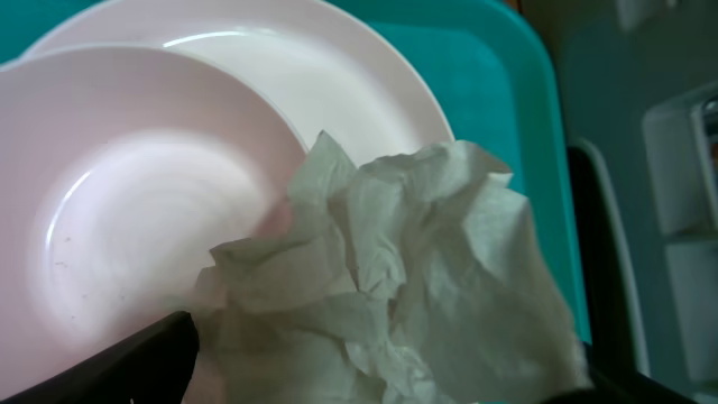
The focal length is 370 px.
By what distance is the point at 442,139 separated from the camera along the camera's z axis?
6.19 inches

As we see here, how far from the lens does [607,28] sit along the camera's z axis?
6.00 inches

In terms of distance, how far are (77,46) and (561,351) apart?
0.492ft

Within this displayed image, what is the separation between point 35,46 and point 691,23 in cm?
23.2

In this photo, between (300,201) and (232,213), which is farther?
(232,213)

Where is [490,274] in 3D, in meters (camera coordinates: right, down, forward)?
(0.026, 0.014, 0.071)

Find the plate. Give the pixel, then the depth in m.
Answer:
[123, 213], 0.143 m

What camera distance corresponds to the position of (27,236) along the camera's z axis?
128 millimetres

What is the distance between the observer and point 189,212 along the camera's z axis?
0.483 feet

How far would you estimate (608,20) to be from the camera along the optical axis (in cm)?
15.2

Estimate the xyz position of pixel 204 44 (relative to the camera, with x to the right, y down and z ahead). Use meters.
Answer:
(-0.065, -0.067, 0.153)

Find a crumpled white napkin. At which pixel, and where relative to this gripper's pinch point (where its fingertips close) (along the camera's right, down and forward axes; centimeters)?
(392, 269), offset (0.8, -1.9, -1.4)

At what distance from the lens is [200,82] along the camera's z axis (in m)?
0.132

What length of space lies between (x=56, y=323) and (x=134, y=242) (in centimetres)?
3.6

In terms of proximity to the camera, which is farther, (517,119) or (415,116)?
(517,119)

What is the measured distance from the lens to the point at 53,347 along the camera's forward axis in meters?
0.124

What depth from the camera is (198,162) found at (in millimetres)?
150

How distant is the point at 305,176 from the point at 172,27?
0.111 metres

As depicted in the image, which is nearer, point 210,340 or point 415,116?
point 210,340
